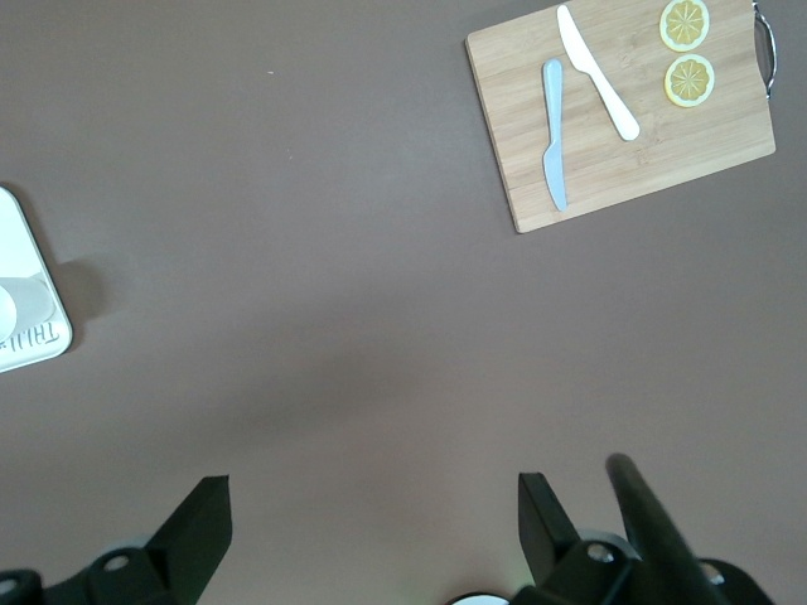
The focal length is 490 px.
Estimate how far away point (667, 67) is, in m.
0.569
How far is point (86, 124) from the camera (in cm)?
57.2
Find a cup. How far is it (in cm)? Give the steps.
Position in the image: (27, 299)
Endpoints: (27, 277), (27, 328)
Apparent size = 328 - 277 = 51 px
Physical size ~ 6.2 cm
Depth = focal length * physical size / apparent size = 490 * 6.2 / 51 = 59.6 cm
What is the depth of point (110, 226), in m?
0.594
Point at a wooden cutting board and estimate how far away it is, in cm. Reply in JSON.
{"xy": [682, 145], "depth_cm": 58.7}
